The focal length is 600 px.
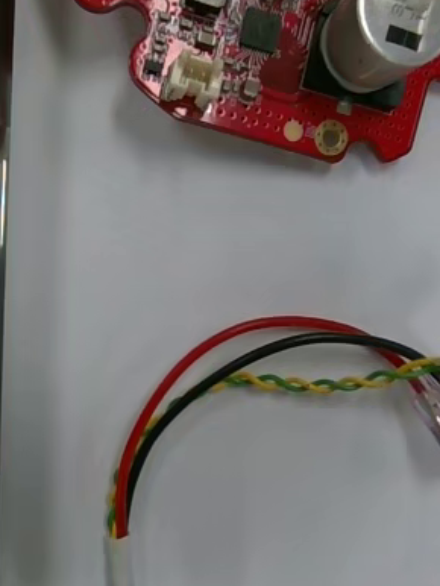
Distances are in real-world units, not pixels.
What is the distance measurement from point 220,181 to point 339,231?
24 millimetres

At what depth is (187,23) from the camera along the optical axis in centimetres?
10.2

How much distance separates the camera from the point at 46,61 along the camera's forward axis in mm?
111

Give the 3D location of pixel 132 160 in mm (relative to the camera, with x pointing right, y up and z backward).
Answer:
(-16, 24, -112)

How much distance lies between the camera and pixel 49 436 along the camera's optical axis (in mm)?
110

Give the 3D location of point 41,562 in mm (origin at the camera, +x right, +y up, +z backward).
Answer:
(-35, -53, -110)

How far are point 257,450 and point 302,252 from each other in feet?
0.125

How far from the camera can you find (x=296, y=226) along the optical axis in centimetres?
11.5

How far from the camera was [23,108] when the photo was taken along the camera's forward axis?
4.34 inches

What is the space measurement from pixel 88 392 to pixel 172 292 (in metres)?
0.025

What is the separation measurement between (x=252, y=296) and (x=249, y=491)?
1.47 inches

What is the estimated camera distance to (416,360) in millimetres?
115

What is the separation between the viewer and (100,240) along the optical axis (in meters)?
0.111

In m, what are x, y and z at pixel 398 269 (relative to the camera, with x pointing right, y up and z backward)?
(0.033, 0.004, -0.116)

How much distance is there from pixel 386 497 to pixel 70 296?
7.2 cm

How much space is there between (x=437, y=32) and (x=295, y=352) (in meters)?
0.055

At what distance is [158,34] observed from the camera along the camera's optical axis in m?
0.102

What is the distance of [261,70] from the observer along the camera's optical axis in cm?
10.6
